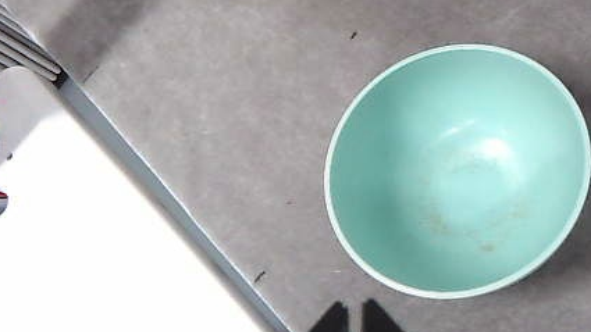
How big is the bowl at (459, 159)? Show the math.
True size ≈ 12.1 cm
Edge pixels: (324, 171), (590, 171)
Size in the image = 590 - 324 = 266 px
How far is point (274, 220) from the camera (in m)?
0.367
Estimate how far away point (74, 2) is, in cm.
50.0
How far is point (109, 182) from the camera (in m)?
0.424
